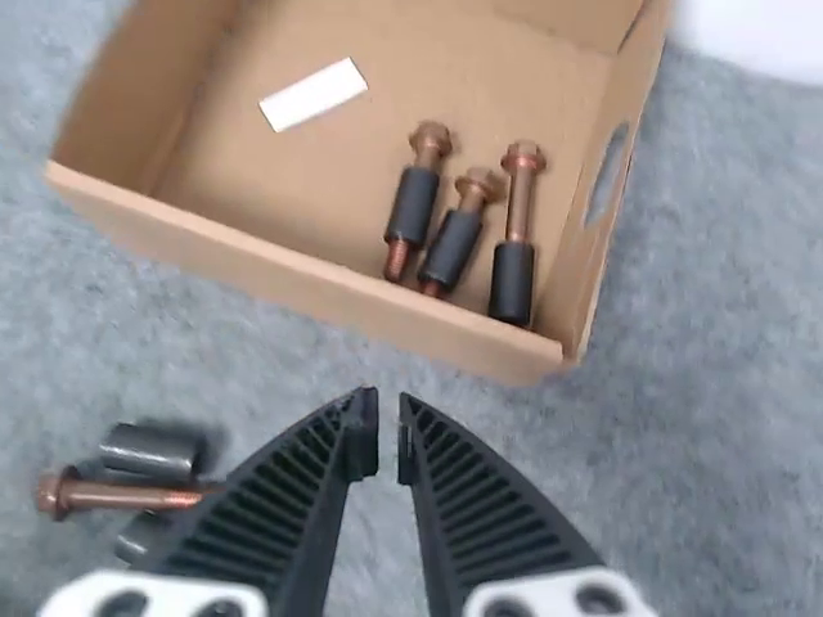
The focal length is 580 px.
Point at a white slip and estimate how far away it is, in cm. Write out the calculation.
Location: (313, 95)
Edge pixels: (266, 119), (359, 72)
Size in the image = √((359 − 266)² + (119 − 72)²) = 104 px
True size ≈ 5.1 cm
Distance = focal length × true size ÷ size in the image = 580 × 5.1 ÷ 104 = 28.4 cm
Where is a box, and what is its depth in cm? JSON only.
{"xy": [297, 277], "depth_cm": 19.8}
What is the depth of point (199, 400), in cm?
24.2
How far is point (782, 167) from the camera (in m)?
0.291
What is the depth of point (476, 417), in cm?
24.8
